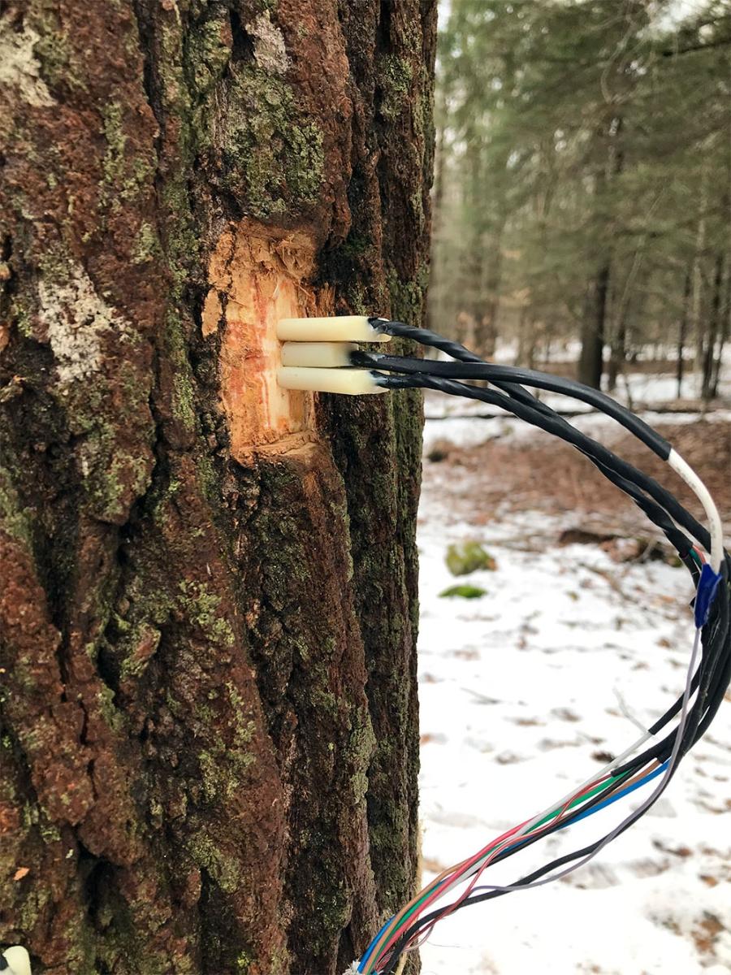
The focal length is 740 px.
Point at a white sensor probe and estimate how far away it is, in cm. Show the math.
Location: (328, 330)
Edges: (277, 328), (390, 336)
Apparent span = √((390 - 277)² + (336 - 328)²) = 113 px
Physical span ≈ 4.0 cm
Distance from the camera = focal length × physical span / apparent span = 740 × 4.0 / 113 = 26.2 cm
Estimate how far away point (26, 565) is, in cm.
22.1
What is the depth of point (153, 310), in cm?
23.2
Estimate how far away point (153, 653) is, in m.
0.247
